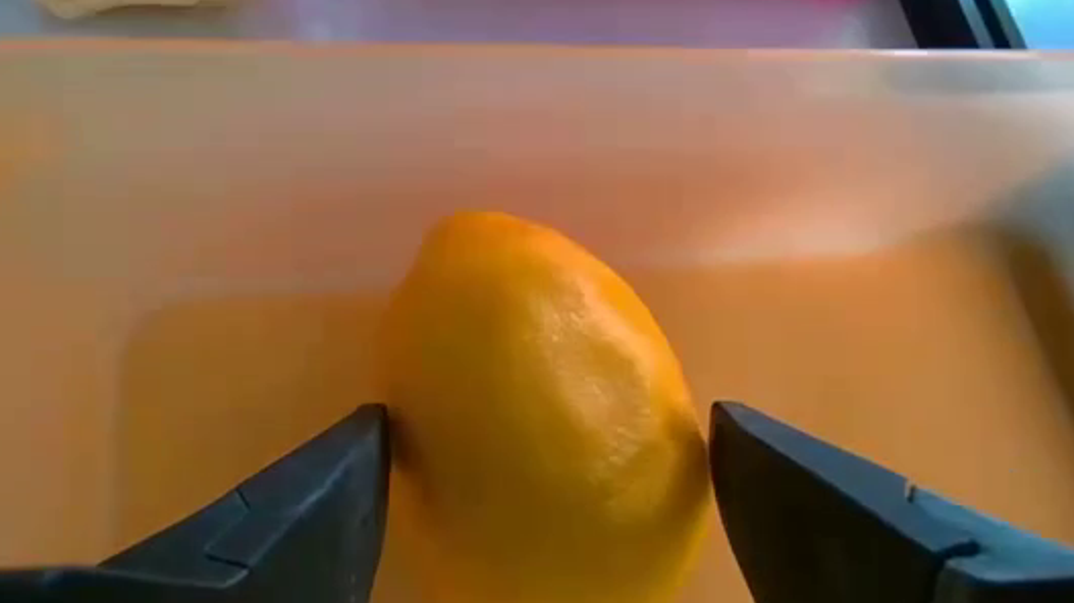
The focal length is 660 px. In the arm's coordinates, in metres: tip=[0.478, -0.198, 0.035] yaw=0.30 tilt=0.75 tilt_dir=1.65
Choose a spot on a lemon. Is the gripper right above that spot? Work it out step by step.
Lemon: at (553, 453)
Spot straight below the gripper: (562, 432)
Offset right in the picture ≈ -0.006 m
Offset up in the picture ≈ -0.006 m
Picture right, in the arm's axes = (cos(yaw), sin(yaw)) = (cos(0.30), sin(0.30)) = (0.955, 0.296)
Picture up, in the arm's axes = (-sin(yaw), cos(yaw)) = (-0.296, 0.955)
Move = offset right × picture right + offset up × picture up = -0.006 × (0.955, 0.296) + (-0.006) × (-0.296, 0.955) = (-0.004, -0.008) m
Target = tip + move = (0.478, -0.198) + (-0.004, -0.008) = (0.474, -0.206) m
Length of the move = √((-0.004)² + (-0.008)²) = 0.009 m
Lined up (within 0.02 m)? 0.009 < 0.02, so yes
